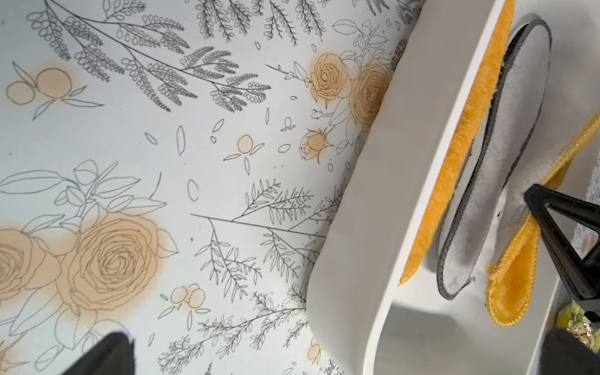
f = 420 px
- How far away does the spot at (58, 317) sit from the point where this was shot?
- 19.2 cm
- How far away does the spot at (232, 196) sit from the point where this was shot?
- 22.7 cm
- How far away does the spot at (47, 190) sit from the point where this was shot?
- 17.4 cm
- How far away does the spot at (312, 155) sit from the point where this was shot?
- 25.3 cm
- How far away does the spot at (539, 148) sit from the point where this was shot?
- 39.8 cm
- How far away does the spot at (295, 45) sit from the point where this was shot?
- 22.5 cm
